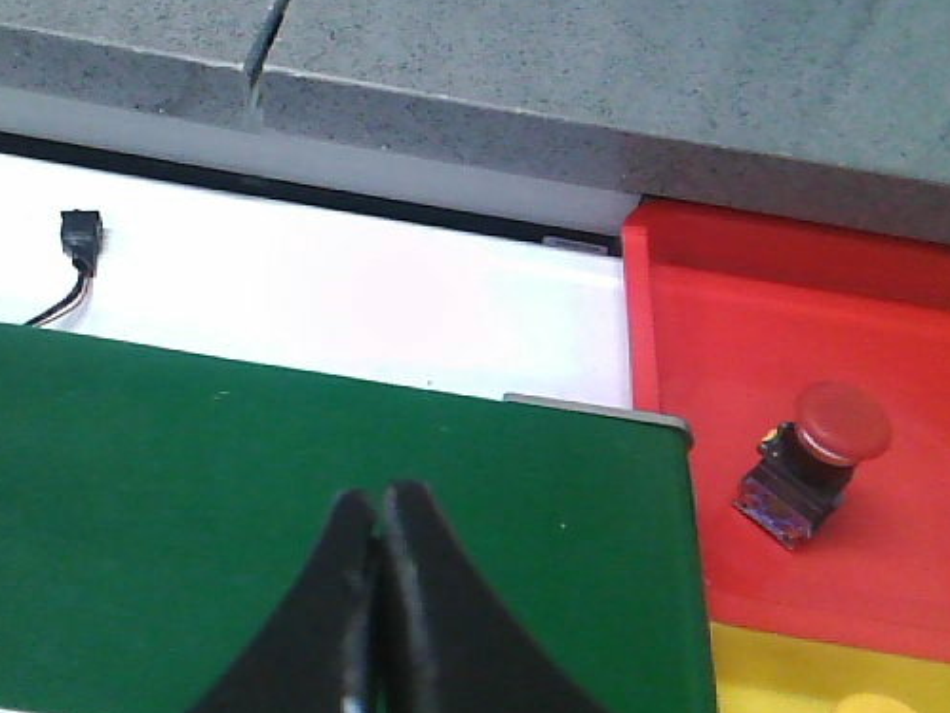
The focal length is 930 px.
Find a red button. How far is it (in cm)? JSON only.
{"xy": [844, 430], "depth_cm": 38.1}
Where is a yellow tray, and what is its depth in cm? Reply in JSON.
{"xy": [781, 687], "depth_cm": 38.0}
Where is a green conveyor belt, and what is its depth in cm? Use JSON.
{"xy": [42, 521], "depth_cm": 33.2}
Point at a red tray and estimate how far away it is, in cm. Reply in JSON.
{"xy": [751, 308], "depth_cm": 53.1}
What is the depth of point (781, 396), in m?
0.490
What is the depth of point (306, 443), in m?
0.363
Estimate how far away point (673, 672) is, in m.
0.317
